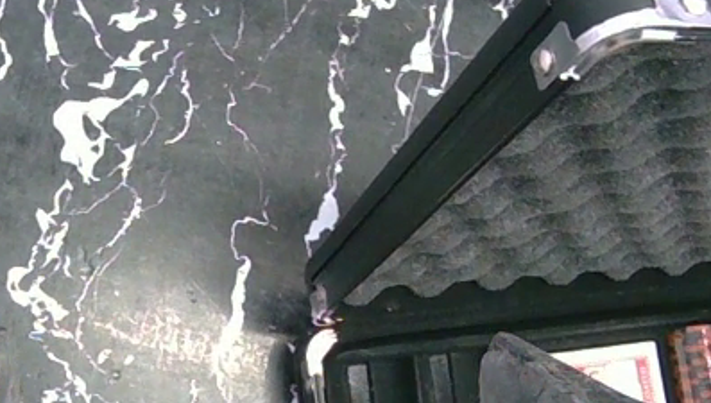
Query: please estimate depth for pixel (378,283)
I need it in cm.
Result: It's about 33.5 cm away.
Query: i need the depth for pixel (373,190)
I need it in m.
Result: It's about 0.271 m away.
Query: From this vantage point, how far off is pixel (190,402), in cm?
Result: Looks like 34.3 cm.
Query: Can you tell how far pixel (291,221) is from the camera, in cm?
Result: 38.4 cm.
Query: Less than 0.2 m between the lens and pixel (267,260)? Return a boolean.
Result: false
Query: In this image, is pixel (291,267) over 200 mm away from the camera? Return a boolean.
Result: true
